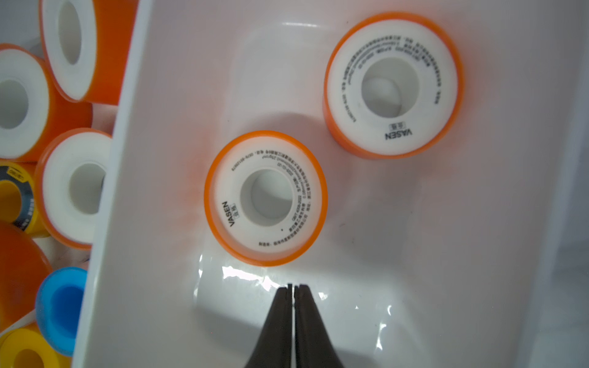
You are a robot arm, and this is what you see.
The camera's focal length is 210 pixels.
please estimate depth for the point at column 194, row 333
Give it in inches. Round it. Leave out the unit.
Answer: 6
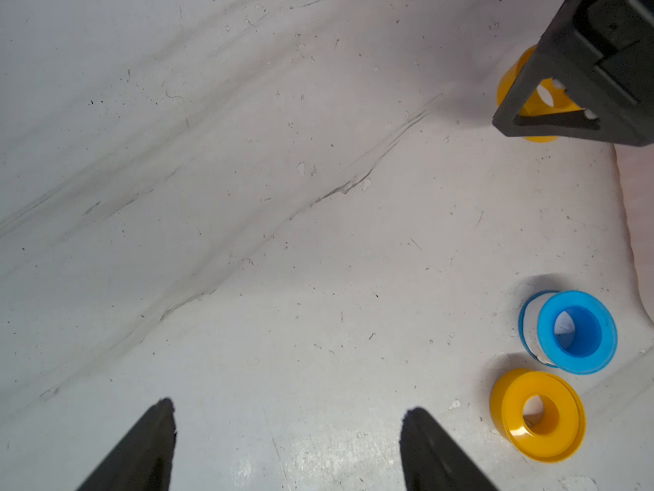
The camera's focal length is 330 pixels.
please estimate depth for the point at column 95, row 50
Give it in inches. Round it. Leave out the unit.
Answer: 11
